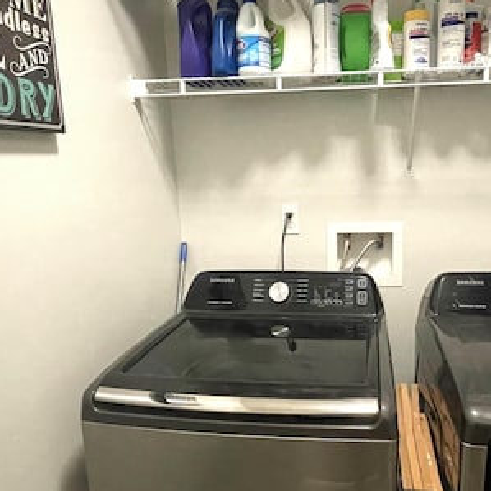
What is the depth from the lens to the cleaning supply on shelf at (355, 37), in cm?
133.0
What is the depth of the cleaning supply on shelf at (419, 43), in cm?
125.0
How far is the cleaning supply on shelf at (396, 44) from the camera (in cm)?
134.3
